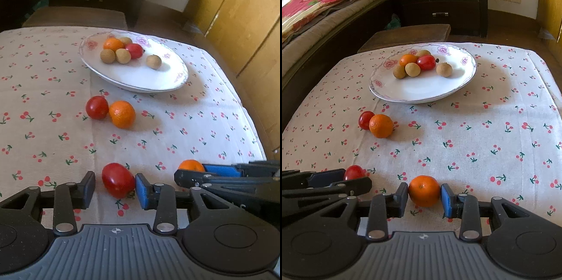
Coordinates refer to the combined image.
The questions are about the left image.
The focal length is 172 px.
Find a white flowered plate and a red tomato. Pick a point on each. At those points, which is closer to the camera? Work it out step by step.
White flowered plate: at (139, 81), depth ≈ 25.9 cm
Red tomato: at (117, 181), depth ≈ 14.4 cm
Compare the depths: 14.4 < 25.9
Closer: red tomato
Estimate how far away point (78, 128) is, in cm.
19.9
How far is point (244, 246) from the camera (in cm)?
3.9
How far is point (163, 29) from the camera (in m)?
1.009
